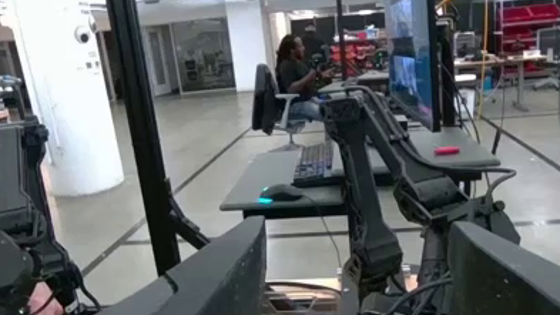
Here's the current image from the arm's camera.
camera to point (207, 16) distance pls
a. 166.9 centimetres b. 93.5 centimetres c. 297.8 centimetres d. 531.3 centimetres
d.
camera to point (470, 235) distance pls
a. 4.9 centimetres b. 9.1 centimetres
b.
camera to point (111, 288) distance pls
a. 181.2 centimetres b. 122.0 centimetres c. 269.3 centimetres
c.
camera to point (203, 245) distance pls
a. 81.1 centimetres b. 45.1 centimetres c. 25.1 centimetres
a.
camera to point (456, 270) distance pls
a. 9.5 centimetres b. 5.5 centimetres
a.
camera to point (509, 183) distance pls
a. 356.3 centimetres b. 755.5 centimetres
a.
